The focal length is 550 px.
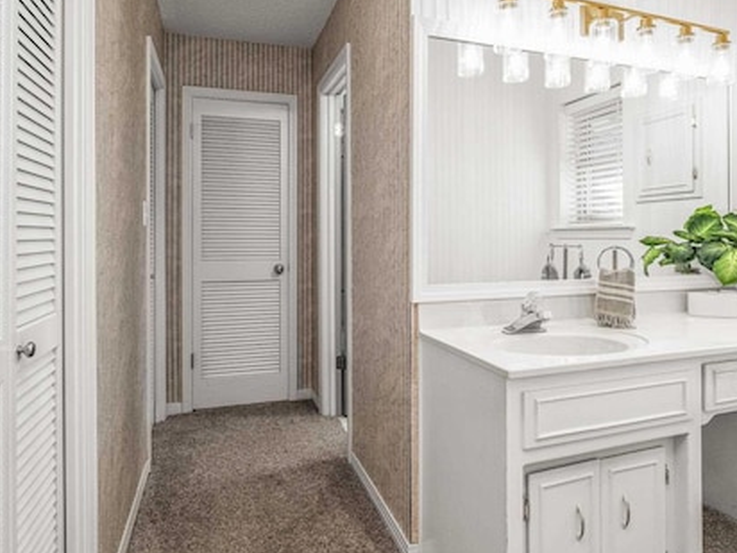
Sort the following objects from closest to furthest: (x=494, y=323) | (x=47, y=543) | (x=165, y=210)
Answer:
(x=47, y=543)
(x=494, y=323)
(x=165, y=210)

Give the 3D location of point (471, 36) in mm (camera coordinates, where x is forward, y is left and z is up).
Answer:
(1968, -381, 888)

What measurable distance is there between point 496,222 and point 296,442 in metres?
1.78

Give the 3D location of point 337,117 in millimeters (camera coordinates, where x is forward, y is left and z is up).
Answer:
(3427, 194, 1008)

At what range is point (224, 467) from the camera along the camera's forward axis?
2819 millimetres

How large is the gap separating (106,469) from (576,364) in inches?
56.5

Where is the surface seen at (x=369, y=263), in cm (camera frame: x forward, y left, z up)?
(249, -1, 6)

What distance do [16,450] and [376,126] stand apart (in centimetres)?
169

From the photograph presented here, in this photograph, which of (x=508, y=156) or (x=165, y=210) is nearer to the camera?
(x=508, y=156)

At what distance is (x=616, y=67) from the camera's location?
86.2 inches

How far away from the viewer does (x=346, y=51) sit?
275cm

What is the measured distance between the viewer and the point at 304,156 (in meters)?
3.75

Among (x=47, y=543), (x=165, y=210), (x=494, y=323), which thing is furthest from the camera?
(x=165, y=210)

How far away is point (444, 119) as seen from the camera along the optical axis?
1986 mm

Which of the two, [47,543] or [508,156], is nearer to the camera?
[47,543]

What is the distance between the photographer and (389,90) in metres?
2.14

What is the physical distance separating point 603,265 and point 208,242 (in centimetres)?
248

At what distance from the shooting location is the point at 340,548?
83.0 inches

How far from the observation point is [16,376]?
1.20 meters

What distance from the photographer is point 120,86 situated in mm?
1933

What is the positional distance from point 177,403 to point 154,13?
7.65 ft

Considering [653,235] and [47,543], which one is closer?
[47,543]

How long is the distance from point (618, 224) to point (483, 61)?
0.88 m
